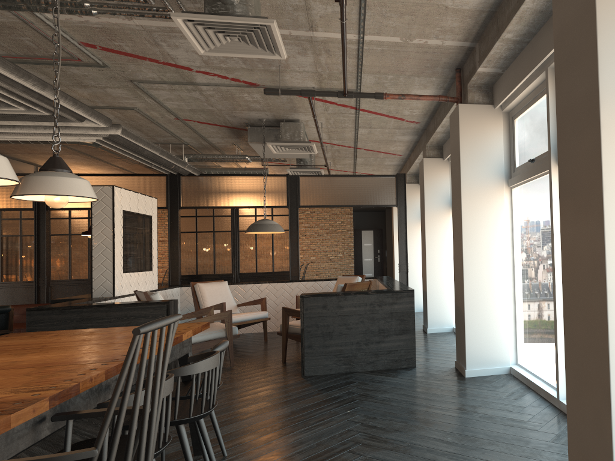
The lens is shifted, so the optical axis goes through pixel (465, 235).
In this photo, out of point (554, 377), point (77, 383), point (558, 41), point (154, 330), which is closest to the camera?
point (154, 330)

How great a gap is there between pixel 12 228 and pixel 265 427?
28.9 feet

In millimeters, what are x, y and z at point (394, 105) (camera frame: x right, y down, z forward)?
(-911, -1652, 6367)

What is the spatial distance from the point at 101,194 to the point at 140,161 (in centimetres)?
197

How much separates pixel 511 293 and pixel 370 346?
5.17 feet

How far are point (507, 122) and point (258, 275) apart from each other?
22.6 ft

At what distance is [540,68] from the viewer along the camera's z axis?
13.1ft

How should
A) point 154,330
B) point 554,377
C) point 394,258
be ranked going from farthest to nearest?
point 394,258 → point 554,377 → point 154,330

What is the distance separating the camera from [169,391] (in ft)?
6.63

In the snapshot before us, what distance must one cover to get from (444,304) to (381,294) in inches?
97.1

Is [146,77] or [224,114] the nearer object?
[146,77]

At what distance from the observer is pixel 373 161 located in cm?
1006

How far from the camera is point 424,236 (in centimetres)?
765

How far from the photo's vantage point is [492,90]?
5.04 m

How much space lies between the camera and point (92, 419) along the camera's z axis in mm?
3888

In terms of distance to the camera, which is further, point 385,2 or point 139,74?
point 139,74

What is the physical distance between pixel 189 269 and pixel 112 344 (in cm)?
787

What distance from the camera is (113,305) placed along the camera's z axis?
4.70 meters

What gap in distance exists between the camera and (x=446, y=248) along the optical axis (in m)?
7.67

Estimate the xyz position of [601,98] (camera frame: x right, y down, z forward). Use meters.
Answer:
(0.59, -0.60, 2.17)

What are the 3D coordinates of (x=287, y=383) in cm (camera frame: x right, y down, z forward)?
(-171, 142, 479)

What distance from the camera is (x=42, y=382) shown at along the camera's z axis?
5.88ft

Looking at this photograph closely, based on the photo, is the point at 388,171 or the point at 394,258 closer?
the point at 388,171
